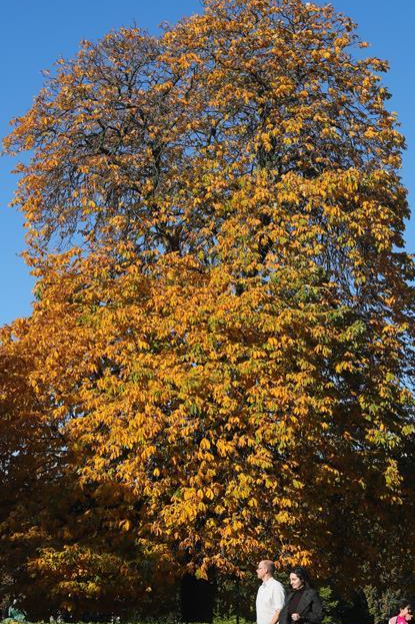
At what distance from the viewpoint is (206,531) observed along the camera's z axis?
969 inches

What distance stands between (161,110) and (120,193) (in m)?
2.62

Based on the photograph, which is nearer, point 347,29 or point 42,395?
point 42,395

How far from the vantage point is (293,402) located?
987 inches

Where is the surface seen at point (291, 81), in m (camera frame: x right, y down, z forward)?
(2.15, -5.90, 31.38)

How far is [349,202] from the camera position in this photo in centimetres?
2976

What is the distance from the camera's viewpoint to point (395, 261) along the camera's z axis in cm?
3093

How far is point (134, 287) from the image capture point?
27879 millimetres

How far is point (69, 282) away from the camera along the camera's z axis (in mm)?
29872

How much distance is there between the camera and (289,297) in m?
27.5

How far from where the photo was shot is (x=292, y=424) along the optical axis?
24.8 meters

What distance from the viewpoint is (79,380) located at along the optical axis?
28141mm

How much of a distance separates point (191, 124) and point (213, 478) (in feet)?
35.3

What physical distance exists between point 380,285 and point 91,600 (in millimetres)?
10584

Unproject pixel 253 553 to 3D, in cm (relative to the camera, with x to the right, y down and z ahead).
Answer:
(94, 494, 2475)

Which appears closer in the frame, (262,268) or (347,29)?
(262,268)

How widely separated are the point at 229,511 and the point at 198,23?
1452cm

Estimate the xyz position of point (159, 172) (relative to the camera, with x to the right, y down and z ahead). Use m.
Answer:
(-1.29, -3.74, 32.79)

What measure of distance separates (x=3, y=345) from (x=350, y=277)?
880 centimetres

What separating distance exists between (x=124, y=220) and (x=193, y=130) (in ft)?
11.4
